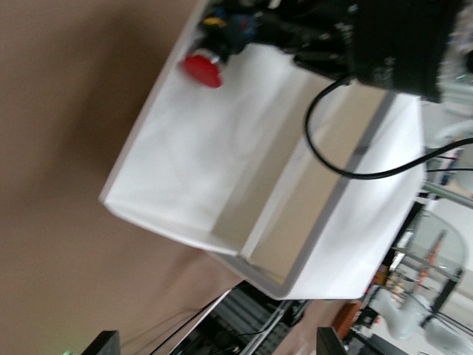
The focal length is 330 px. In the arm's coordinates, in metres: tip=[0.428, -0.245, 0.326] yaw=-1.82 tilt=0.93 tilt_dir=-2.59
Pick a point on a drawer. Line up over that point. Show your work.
Drawer: at (195, 163)
Going straight down, the gripper lands at: (11, 130)
Error right in the image ≈ 0.129 m
Error up in the image ≈ -0.037 m
Image right, in the arm's axes = (cos(yaw), sin(yaw)) = (cos(-1.82), sin(-1.82)) = (-0.247, -0.969)
Image up, in the arm's axes = (-sin(yaw), cos(yaw)) = (0.969, -0.247)
Move = error right · image right + error up · image up = 0.129 · (-0.247, -0.969) + (-0.037) · (0.969, -0.247) = (-0.068, -0.116) m
Goal = tip + move = (0.428, -0.245) + (-0.068, -0.116) = (0.360, -0.361) m
Length of the move = √((-0.068)² + (-0.116)²) = 0.134 m
Lined up already (within 0.02 m)? 0.134 ≥ 0.02, so no
